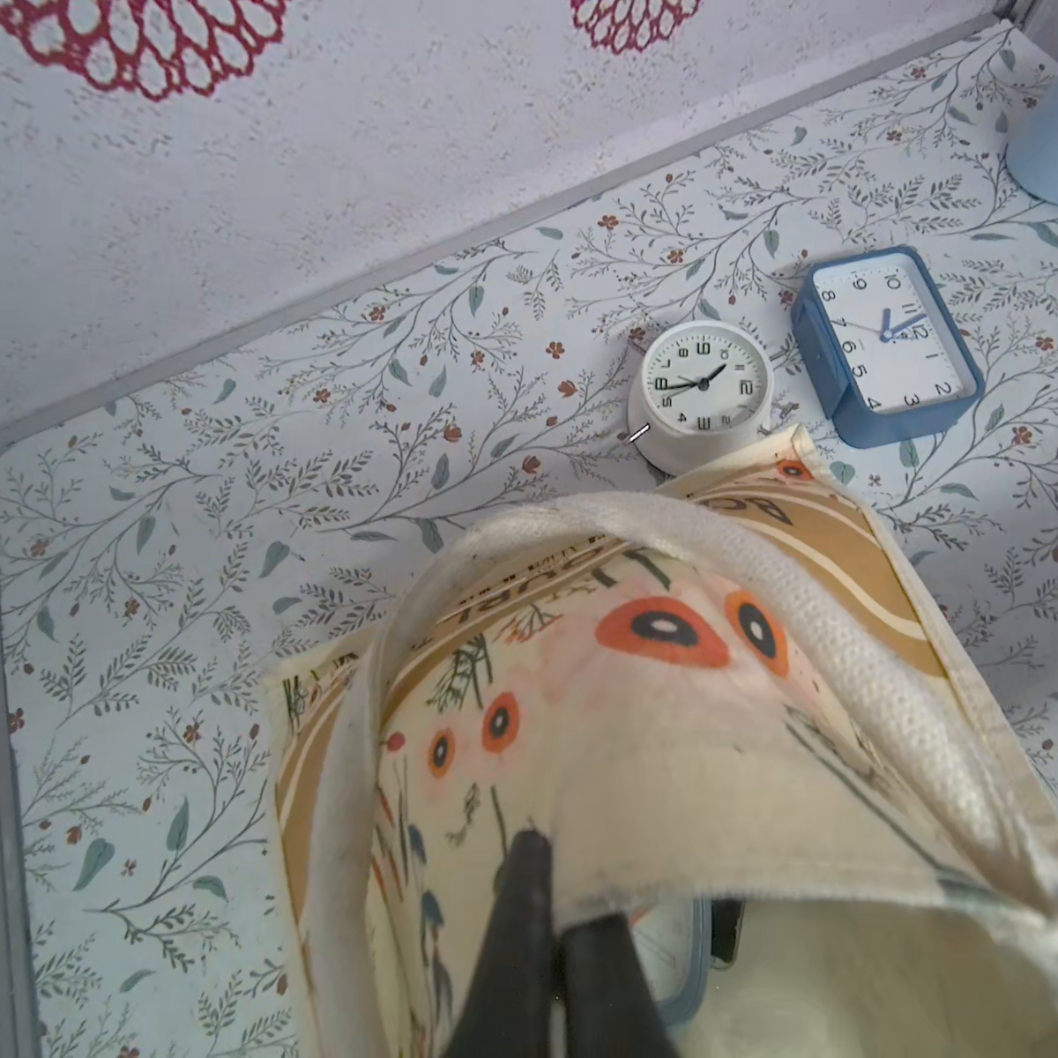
| the slab-shaped blue clock near (884, 350) est. width | 11 centimetres. |
| depth of the round white clock near (703, 387) | 44 centimetres. |
| the slab-shaped blue clock near (884, 350) depth estimate | 46 centimetres. |
